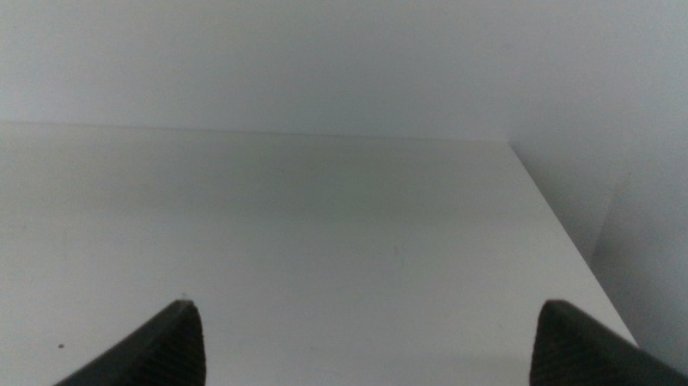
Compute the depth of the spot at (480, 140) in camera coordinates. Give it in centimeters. 65.6 cm
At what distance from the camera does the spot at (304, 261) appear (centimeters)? 41.8 cm
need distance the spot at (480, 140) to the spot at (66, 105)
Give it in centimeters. 48.6 cm
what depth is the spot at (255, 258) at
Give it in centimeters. 41.8 cm
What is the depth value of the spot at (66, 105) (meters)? 0.620 m
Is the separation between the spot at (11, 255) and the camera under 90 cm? yes
